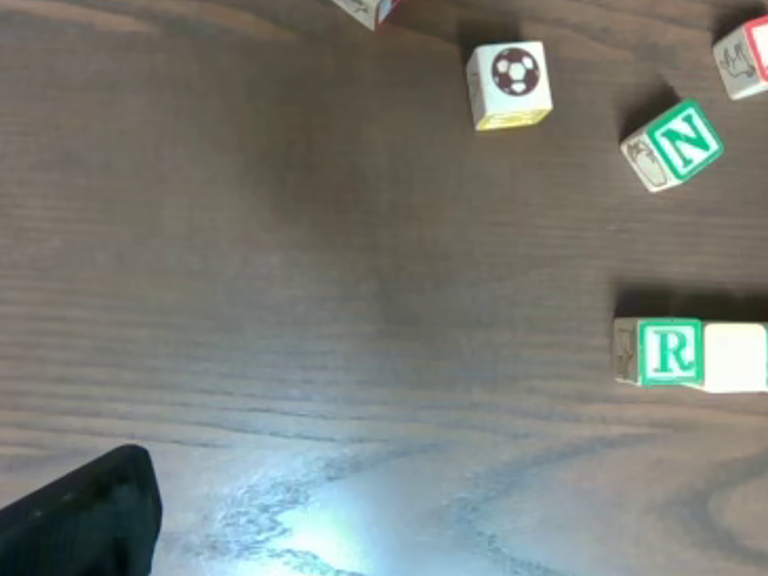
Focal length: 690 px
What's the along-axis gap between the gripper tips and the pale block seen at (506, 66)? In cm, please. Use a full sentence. Along the tool axis, the pale block seen at (506, 66) sits beyond the tool tip by 22.8 cm.
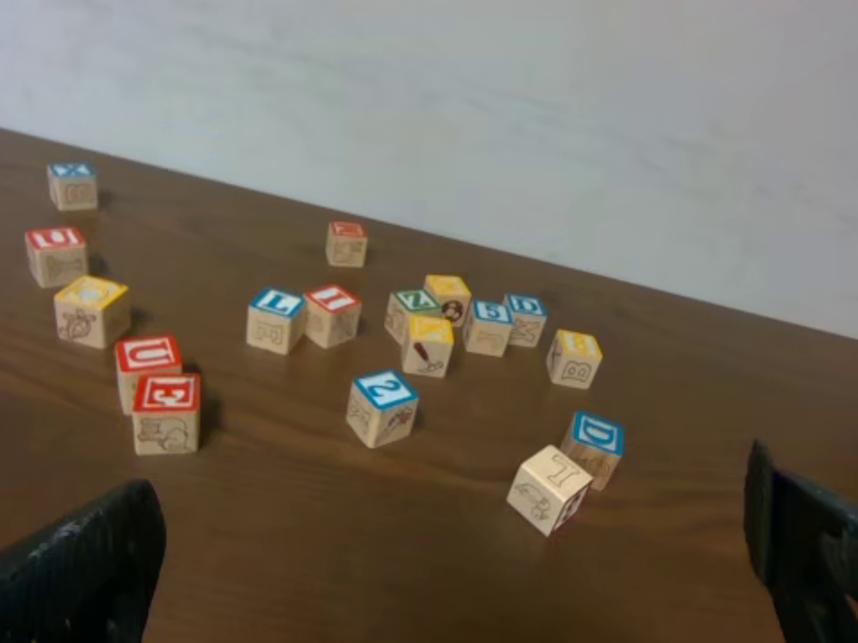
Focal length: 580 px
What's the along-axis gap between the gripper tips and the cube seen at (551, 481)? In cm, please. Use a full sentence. Along the tool axis, the cube seen at (551, 481) sits beyond the tool tip by 17.2 cm.
